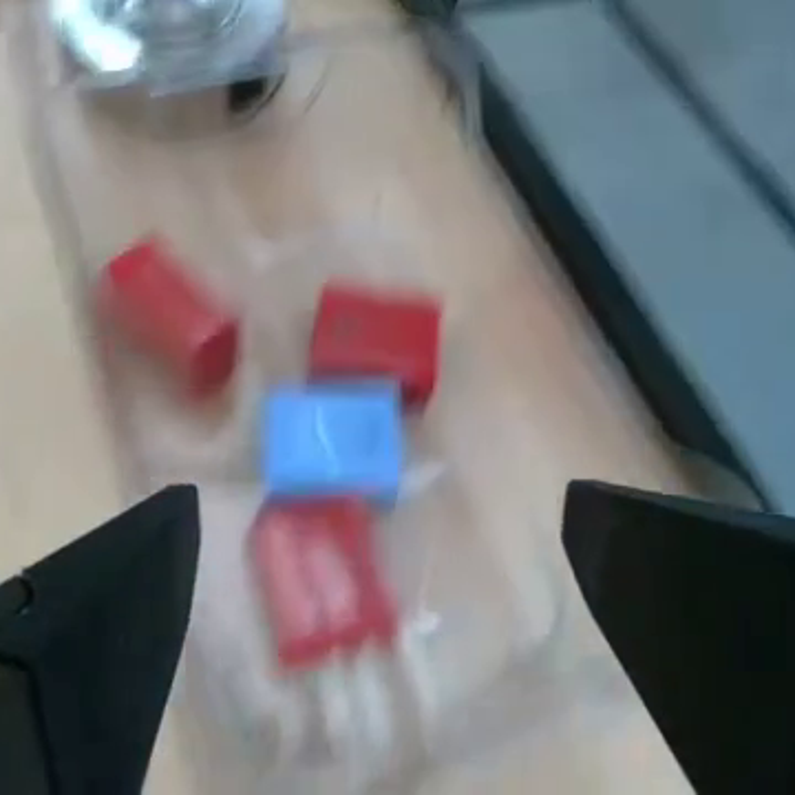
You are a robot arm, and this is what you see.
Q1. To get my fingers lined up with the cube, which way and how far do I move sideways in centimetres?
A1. Left 0.7 centimeters.

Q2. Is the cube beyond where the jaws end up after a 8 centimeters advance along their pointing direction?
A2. Yes.

